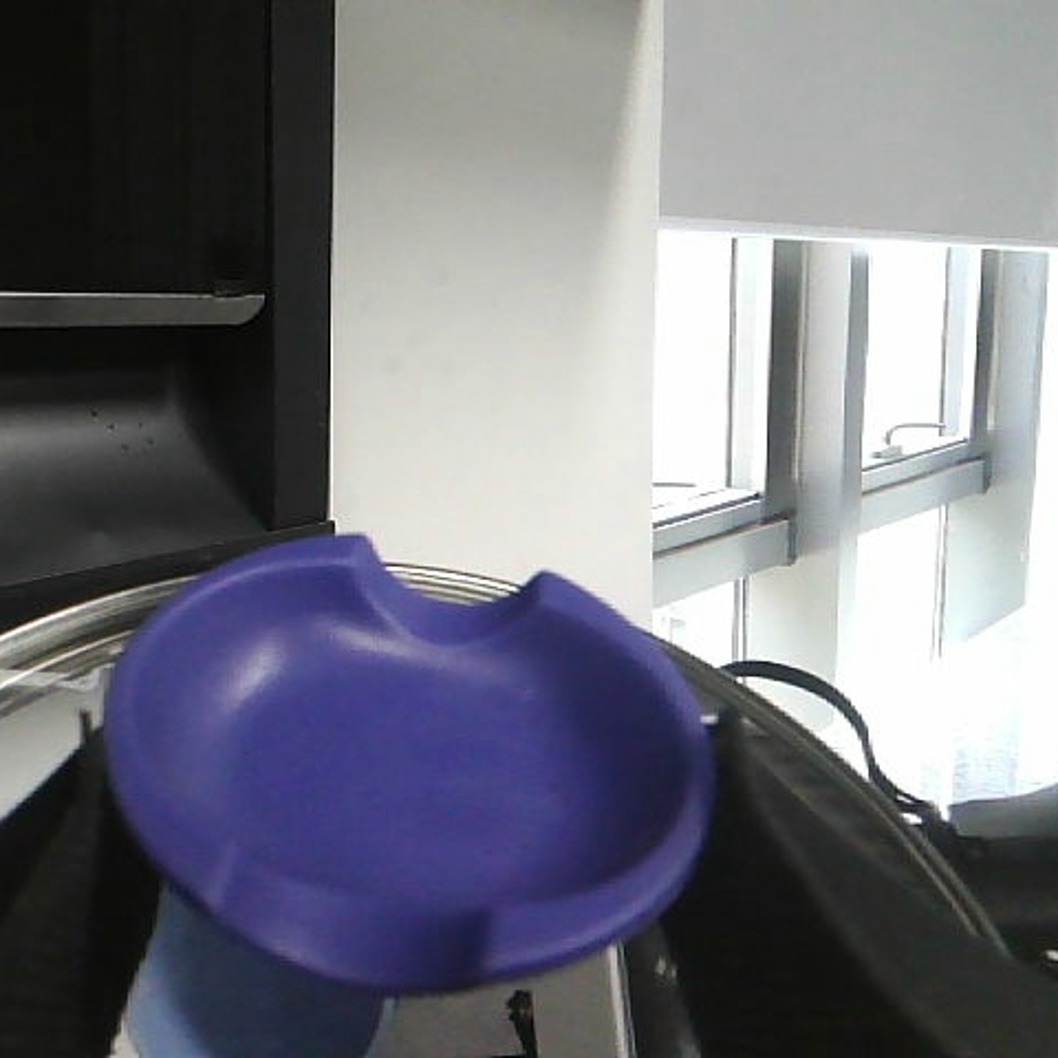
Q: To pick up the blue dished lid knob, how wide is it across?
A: about 5.7 cm
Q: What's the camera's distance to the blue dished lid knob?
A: about 10.9 cm
